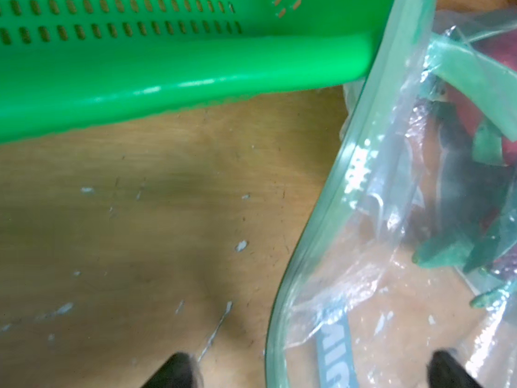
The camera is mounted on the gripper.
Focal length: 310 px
What's the distance from the claw tips to the green basket near (30, 20)? Answer: Approximately 174 millimeters.
